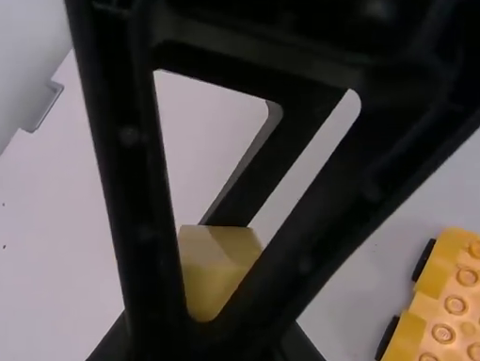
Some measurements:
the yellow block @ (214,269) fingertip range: 3.3 centimetres
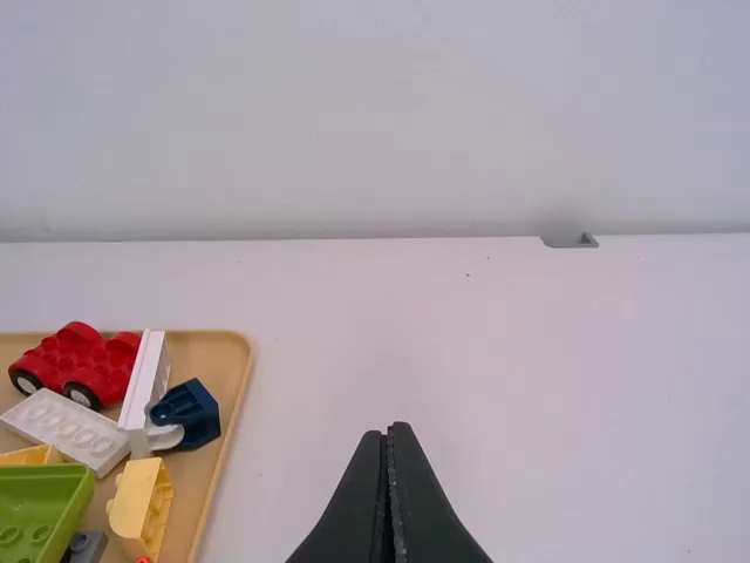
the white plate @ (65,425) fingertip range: 30.6 centimetres
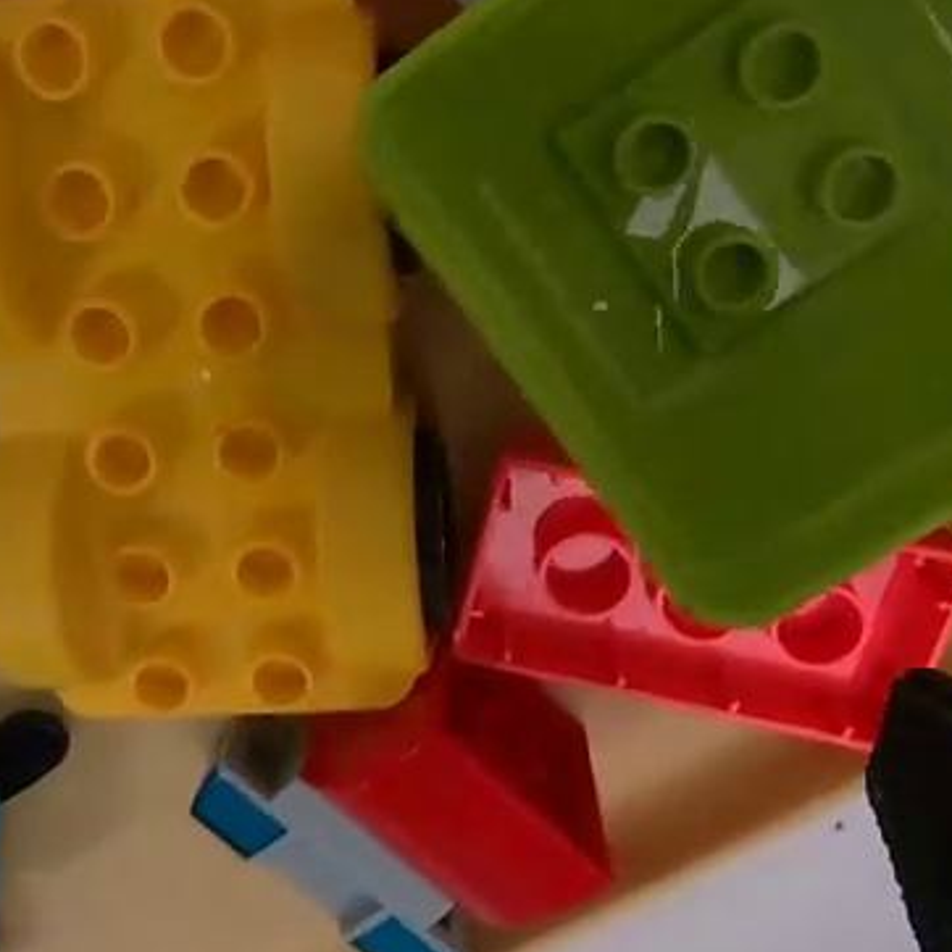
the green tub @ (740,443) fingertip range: 5.0 centimetres
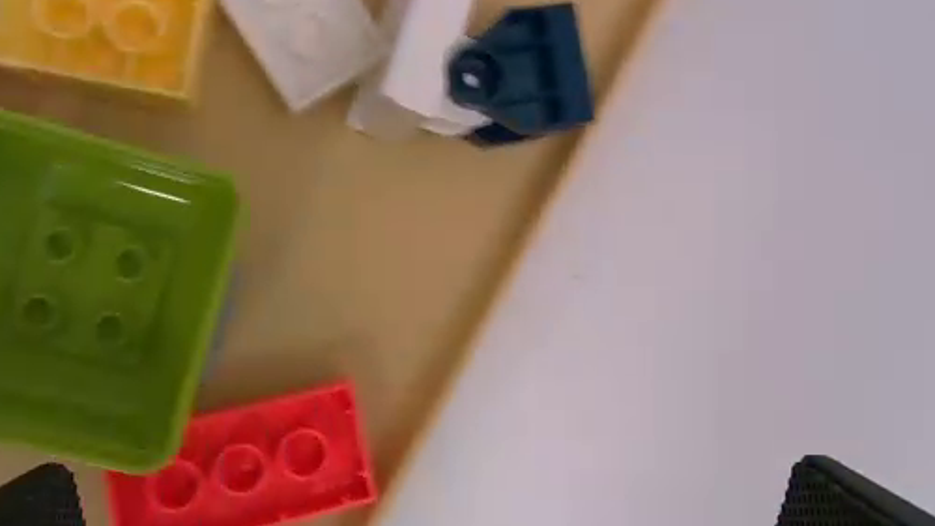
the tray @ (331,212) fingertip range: 12.2 centimetres
